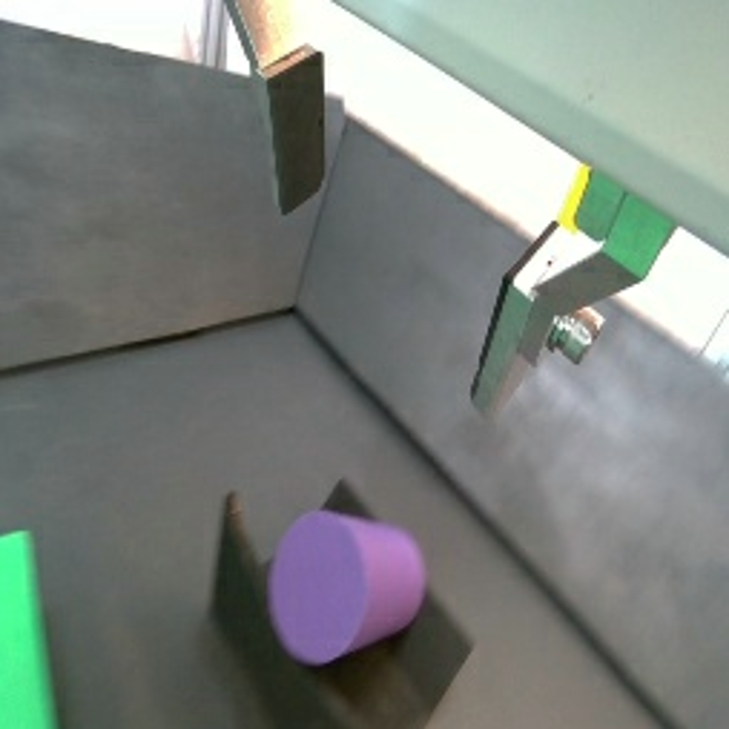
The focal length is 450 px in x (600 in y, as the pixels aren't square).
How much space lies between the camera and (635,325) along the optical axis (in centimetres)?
41.1

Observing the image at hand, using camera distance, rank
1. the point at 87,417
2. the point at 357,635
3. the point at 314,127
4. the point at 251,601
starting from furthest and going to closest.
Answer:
1. the point at 87,417
2. the point at 251,601
3. the point at 357,635
4. the point at 314,127

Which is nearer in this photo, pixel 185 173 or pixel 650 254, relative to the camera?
pixel 650 254

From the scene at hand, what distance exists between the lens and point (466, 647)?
0.27 m

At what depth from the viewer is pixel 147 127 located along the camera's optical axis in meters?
0.42

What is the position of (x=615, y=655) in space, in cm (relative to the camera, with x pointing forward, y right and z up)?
(33.6, 18.8, -16.4)

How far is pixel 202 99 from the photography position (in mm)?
458

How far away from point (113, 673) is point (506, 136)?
543 millimetres

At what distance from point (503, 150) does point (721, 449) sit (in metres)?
0.33

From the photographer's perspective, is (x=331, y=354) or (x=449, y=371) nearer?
(x=449, y=371)

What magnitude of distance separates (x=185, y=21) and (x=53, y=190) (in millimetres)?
659

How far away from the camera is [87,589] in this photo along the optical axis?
0.831 ft

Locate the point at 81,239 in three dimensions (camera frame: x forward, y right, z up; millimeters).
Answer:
(370, -237, 79)

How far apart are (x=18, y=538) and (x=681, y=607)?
42.6 centimetres

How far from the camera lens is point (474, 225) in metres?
0.49

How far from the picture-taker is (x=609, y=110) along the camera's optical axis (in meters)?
0.06

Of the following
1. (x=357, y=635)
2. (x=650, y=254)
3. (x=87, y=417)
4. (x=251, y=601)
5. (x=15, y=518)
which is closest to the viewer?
(x=650, y=254)

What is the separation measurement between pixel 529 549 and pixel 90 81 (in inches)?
18.98

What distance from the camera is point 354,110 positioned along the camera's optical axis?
66.2cm

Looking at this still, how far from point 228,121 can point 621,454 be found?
45.2cm

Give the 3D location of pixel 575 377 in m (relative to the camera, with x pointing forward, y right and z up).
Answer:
(0.409, 0.191, -0.009)

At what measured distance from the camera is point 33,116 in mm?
353

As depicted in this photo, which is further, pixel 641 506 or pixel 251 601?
pixel 641 506
